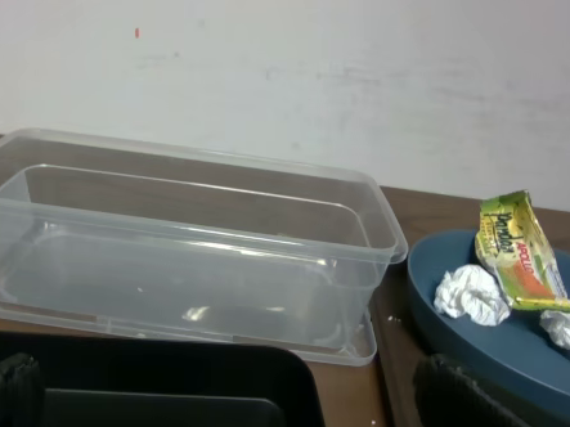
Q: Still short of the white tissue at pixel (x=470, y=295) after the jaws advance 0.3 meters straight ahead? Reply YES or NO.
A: NO
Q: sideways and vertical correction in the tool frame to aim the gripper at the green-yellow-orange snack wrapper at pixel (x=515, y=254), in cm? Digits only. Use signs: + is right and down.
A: [26.3, 11.4]
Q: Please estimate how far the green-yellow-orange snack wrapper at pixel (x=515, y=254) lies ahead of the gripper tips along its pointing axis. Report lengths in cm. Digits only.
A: 26.1
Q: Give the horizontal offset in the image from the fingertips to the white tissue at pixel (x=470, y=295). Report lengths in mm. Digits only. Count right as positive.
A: 207
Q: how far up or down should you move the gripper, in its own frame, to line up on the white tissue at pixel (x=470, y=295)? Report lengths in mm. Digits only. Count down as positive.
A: 134
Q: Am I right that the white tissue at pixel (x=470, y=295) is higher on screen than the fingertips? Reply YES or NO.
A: YES
